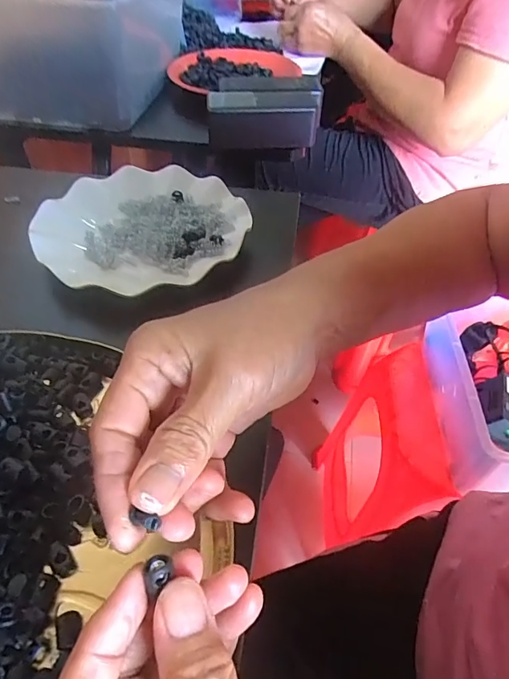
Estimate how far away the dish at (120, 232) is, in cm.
41.8
